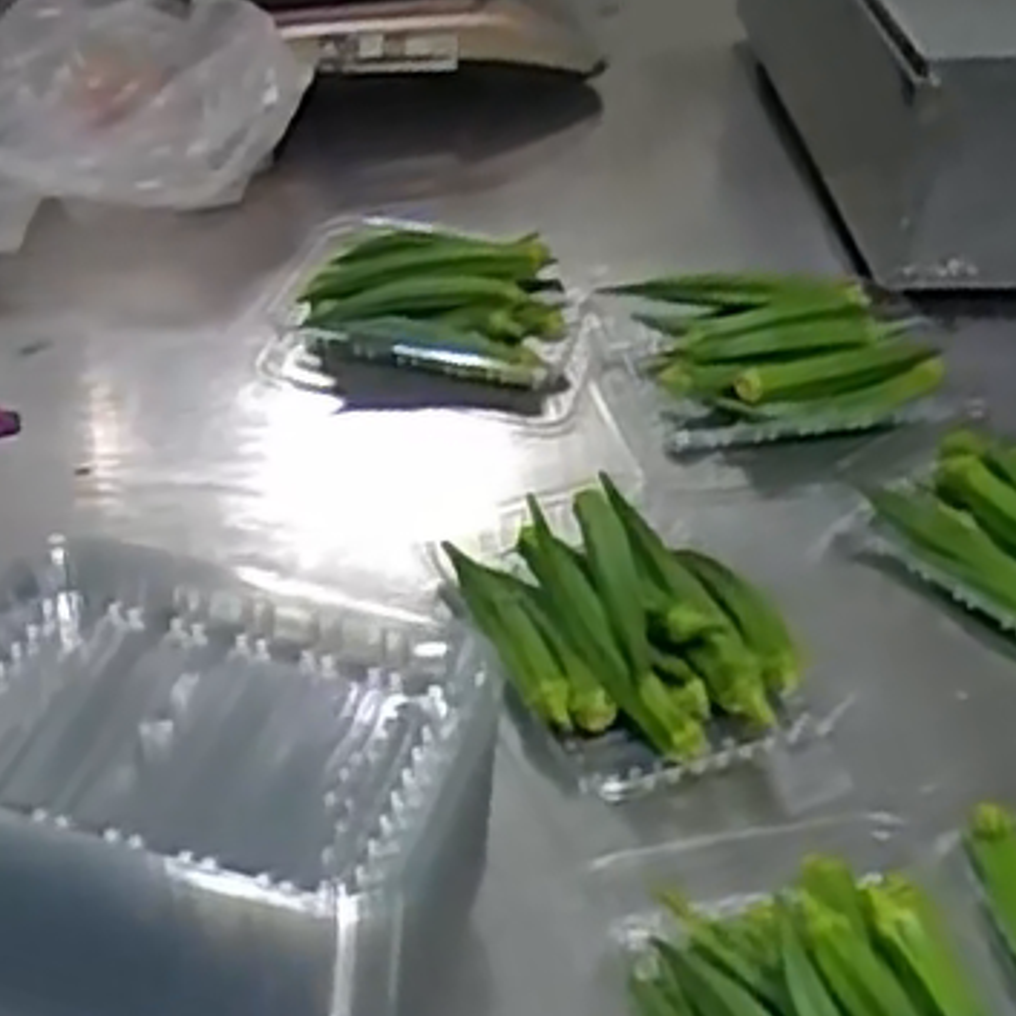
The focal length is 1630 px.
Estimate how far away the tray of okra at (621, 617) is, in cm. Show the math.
Edge pixels: (534, 497), (675, 763)
True size: about 14.5 cm
Size in pixels = sqrt((675 - 534)^2 + (763 - 497)^2) = 301 px
Distance = focal length * true size / size in pixels = 1630 * 14.5 / 301 = 78.5 cm
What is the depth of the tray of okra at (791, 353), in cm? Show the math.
Edge pixels: (604, 364), (925, 324)
True size: about 19.2 cm
Size in pixels = sqrt((925 - 604)^2 + (364 - 324)^2) = 323 px
Distance = focal length * true size / size in pixels = 1630 * 19.2 / 323 = 96.9 cm
